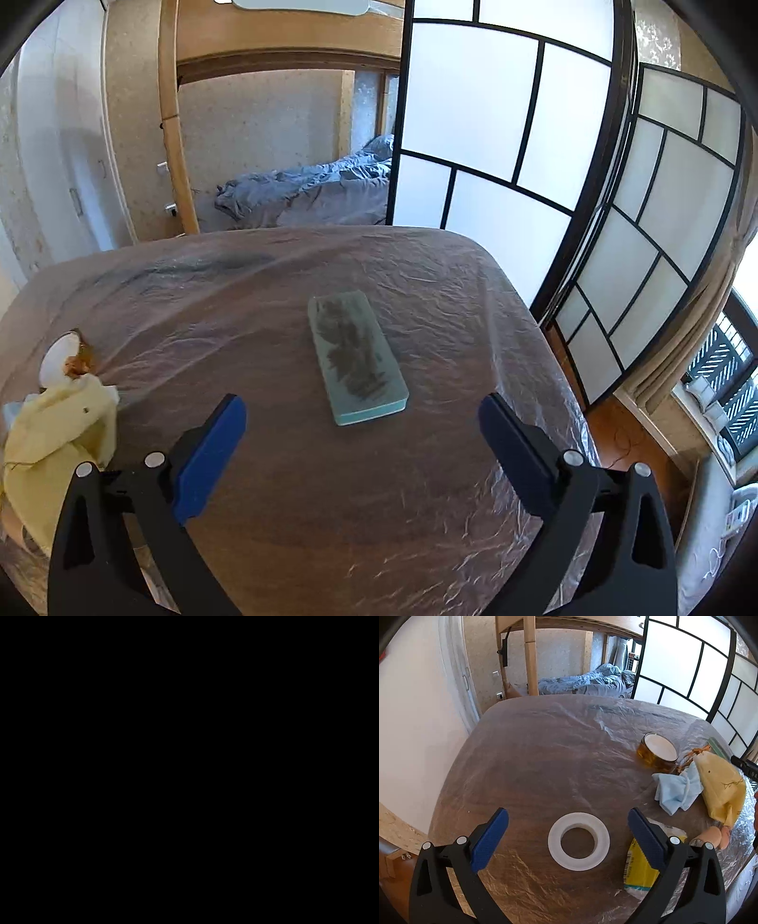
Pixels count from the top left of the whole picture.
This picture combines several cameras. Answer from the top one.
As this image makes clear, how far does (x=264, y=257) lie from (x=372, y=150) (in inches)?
106.50

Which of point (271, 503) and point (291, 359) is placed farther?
point (291, 359)

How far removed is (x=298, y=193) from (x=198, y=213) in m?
0.723

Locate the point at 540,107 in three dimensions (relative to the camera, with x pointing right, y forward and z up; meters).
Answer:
(0.503, 0.552, 0.604)

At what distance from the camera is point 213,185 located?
202.5 cm

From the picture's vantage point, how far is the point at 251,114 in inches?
71.98

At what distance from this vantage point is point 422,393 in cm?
15.8

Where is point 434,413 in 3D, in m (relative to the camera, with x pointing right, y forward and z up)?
(0.038, 0.150, -0.051)

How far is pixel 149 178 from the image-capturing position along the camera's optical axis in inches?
63.09

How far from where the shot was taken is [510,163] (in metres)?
0.726

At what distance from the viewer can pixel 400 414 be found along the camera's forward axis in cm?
14.9

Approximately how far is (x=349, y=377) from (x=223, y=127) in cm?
251.0

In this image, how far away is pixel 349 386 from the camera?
0.490 ft

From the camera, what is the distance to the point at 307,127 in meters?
2.186

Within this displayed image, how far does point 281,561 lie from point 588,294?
5.490ft
